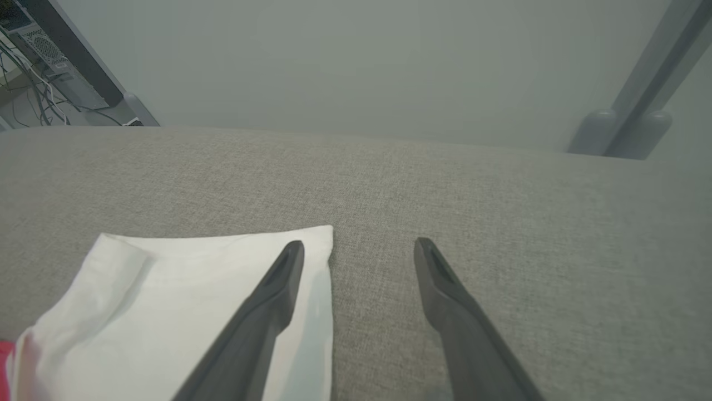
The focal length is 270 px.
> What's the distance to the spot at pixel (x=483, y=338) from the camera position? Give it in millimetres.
Along the camera's viewing axis, the spot at pixel (x=483, y=338) is 66 mm out.
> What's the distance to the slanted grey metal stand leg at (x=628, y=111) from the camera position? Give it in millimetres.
Along the camera's viewing axis, the slanted grey metal stand leg at (x=628, y=111) is 329 mm out.
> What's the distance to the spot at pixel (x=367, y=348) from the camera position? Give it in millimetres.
Along the camera's viewing axis, the spot at pixel (x=367, y=348) is 122 mm out.
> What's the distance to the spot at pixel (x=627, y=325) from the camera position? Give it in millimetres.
Along the camera's viewing axis, the spot at pixel (x=627, y=325) is 119 mm out.
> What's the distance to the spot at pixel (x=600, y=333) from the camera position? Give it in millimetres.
Along the camera's viewing axis, the spot at pixel (x=600, y=333) is 118 mm out.
